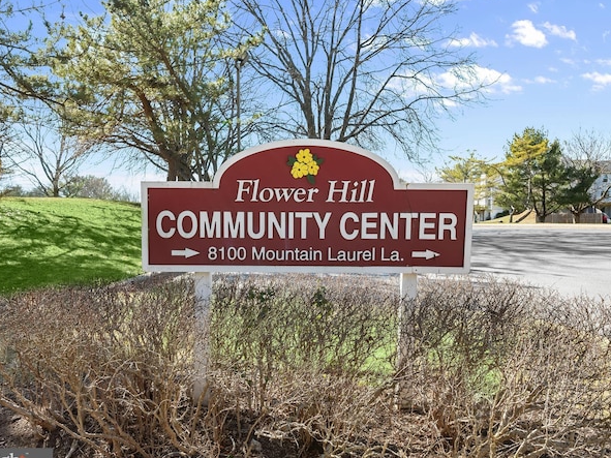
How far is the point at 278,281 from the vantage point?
6.04 metres

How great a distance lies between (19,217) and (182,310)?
1632 cm

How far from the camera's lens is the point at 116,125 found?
12967 millimetres

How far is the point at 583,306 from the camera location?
3.66 metres

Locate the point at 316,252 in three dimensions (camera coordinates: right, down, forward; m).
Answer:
(0.09, 0.18, 3.46)

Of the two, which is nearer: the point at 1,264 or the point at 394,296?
the point at 394,296

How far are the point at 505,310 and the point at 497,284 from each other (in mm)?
2021

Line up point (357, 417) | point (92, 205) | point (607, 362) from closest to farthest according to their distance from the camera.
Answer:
point (357, 417), point (607, 362), point (92, 205)

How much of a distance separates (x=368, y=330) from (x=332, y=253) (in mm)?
636

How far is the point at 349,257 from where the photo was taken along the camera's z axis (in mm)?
3460

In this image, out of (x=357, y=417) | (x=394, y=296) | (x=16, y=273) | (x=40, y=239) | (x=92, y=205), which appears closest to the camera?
(x=357, y=417)

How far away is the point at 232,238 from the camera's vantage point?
3456 mm

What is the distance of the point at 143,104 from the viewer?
1396 cm

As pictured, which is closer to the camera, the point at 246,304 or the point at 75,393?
the point at 75,393

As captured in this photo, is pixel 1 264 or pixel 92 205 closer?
pixel 1 264

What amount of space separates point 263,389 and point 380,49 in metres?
15.1

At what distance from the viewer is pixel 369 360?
369 centimetres

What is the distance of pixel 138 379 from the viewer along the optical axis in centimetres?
299

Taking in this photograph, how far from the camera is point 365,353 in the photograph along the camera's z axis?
9.55 ft

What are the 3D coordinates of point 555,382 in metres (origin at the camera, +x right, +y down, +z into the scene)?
(1.47, 0.90, 2.65)

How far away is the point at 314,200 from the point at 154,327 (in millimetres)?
1458

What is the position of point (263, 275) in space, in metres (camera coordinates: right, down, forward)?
(-0.69, 0.76, 7.38)

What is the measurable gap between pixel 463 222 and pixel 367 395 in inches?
61.6
